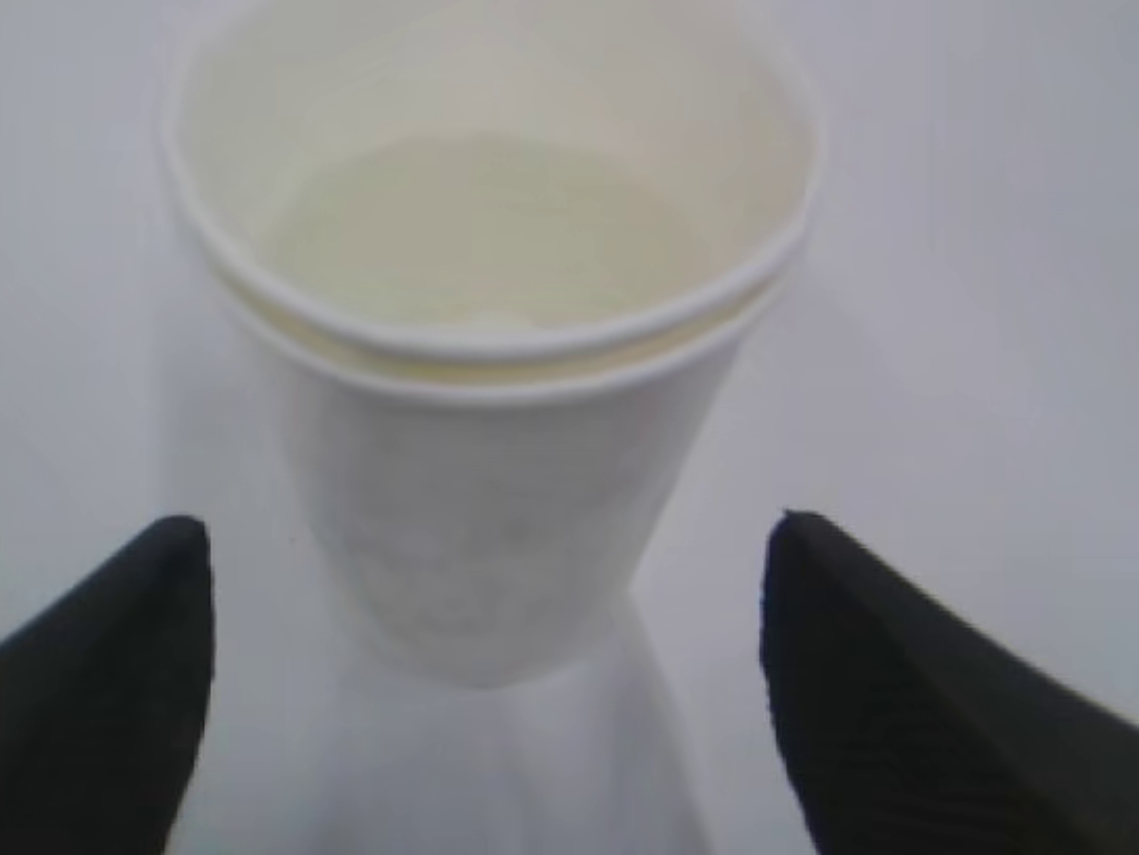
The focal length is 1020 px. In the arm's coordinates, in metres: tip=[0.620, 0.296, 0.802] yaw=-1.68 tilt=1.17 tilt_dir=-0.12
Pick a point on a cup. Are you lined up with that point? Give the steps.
Cup: pixel (489, 301)
Where the gripper would land if lowered vertically: (491, 591)
Error right in the image: about 0.000 m
Error up in the image: about 0.060 m
Image right, in the arm's axes = (cos(yaw), sin(yaw)) = (cos(-1.68), sin(-1.68)) = (-0.109, -0.994)
Image up, in the arm's axes = (-sin(yaw), cos(yaw)) = (0.994, -0.109)
Move = error right * image right + error up * image up = 0.000 * (-0.109, -0.994) + 0.060 * (0.994, -0.109) = (0.060, -0.007) m
Goal = tip + move = (0.620, 0.296) + (0.060, -0.007) = (0.680, 0.289) m
Distance to move = sqrt(0.060^2 + (-0.007)^2) = 0.060 m
Lined up (within 0.02 m)? 0.060 >= 0.02, so no
